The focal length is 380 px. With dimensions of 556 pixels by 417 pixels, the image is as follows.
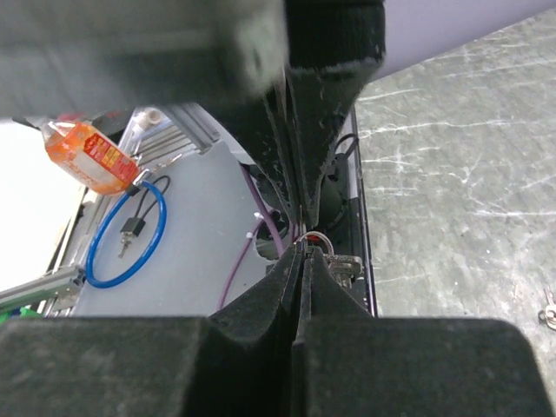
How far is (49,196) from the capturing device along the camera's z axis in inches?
93.52

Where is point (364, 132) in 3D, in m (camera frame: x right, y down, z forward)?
(0.127, -0.111, 0.541)

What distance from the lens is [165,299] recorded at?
0.549 metres

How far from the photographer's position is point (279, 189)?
156 mm

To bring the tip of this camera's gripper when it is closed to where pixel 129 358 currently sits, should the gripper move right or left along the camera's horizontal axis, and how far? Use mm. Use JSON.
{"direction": "left", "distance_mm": 23}

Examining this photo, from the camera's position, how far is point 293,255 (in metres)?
0.128

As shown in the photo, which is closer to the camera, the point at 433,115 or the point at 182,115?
the point at 433,115

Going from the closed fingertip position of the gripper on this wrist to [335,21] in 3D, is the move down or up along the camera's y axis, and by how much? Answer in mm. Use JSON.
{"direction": "up", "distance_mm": 56}

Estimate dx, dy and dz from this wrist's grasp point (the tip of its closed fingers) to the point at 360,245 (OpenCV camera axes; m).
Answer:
(0.085, 0.024, 0.278)

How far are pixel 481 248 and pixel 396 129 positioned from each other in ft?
0.736

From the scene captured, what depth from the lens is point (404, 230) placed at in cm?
41.0

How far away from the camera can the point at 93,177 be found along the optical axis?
769 millimetres

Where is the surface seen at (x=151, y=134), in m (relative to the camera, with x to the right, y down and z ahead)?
(-0.295, -0.176, 0.925)

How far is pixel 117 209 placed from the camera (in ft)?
2.507

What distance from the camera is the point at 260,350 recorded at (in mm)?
45

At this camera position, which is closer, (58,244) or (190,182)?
(190,182)

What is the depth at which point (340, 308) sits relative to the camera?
83 mm

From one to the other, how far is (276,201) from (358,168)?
6.19 inches

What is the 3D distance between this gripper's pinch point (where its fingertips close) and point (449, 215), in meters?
0.297

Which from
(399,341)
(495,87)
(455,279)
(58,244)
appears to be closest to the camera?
(399,341)

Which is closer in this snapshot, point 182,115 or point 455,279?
point 455,279

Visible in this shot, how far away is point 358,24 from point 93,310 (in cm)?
65.8

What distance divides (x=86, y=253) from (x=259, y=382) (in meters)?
0.764

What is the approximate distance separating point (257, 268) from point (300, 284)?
39.1 cm

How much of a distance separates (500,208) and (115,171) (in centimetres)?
68.2

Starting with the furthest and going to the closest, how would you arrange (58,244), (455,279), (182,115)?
(58,244) > (182,115) > (455,279)

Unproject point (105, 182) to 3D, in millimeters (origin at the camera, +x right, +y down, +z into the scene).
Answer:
(-336, -51, 781)
